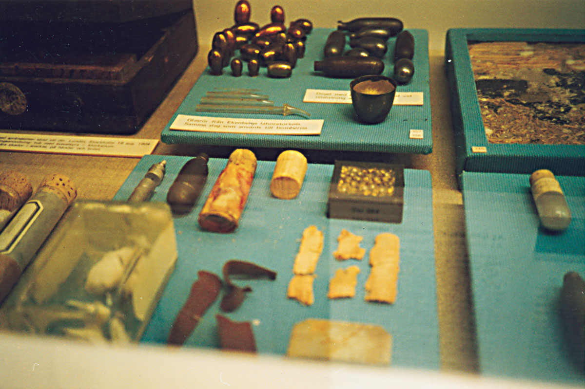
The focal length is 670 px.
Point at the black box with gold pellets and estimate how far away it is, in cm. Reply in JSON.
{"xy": [366, 192], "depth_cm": 64.8}
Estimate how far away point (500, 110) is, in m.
0.931
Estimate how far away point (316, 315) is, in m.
0.579
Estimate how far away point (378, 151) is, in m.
0.878
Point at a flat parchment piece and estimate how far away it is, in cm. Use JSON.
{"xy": [340, 342], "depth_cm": 57.0}
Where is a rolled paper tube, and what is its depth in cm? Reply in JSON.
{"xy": [229, 193], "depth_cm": 67.8}
